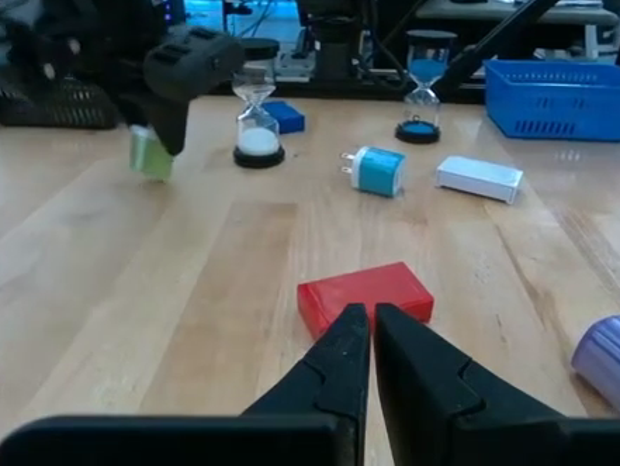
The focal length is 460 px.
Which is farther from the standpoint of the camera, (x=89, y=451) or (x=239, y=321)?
(x=239, y=321)

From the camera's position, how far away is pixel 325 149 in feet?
1.421

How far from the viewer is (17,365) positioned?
0.685ft

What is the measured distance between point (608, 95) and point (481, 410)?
474mm

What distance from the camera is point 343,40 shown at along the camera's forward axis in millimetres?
564

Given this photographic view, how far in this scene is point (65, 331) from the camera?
227 millimetres

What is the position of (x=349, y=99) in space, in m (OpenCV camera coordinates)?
(0.050, -0.169, 0.578)

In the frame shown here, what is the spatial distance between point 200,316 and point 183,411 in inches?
2.30

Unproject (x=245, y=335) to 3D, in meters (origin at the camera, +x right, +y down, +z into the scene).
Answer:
(-0.032, 0.051, 0.225)

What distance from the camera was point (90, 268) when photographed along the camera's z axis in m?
0.273

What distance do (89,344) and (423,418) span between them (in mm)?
198

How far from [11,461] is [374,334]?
2.87 inches

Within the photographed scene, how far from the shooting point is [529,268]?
10.65 inches

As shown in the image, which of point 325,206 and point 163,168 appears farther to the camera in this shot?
point 163,168

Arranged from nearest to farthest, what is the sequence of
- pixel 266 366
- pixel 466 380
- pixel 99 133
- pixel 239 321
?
1. pixel 466 380
2. pixel 266 366
3. pixel 239 321
4. pixel 99 133

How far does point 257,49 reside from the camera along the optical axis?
35.4cm

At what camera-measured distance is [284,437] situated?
0.035 m
